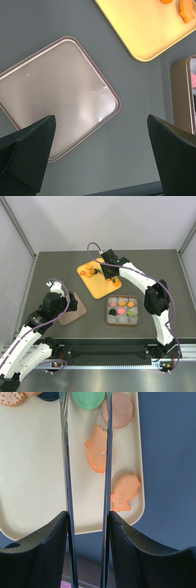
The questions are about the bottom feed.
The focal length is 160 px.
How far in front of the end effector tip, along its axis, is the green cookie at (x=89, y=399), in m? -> Something like 0.14 m.
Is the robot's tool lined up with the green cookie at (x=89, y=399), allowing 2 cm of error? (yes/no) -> No
